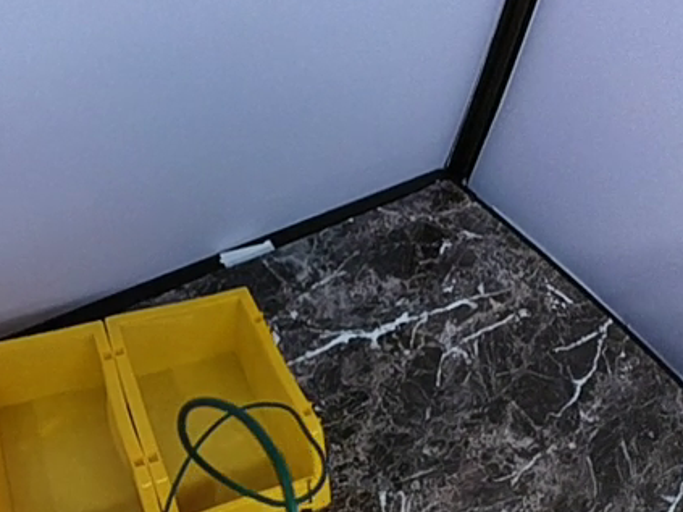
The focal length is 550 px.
Measured from the camera, the closer of the surface at (404, 55) and the surface at (305, 12) is the surface at (305, 12).
The distance separating the surface at (305, 12) and the surface at (247, 377) is roughly 32.5 cm.
Of the surface at (564, 131) and the surface at (136, 194), the more distant from the viewpoint is the surface at (564, 131).
Measured point to point, the surface at (178, 70) and the surface at (123, 441) are 28.6 cm apart.
In this image, the depth of the surface at (247, 377) is roughly 46.3 cm.
The distance of the surface at (564, 131) from the surface at (136, 194) is about 53.4 cm.
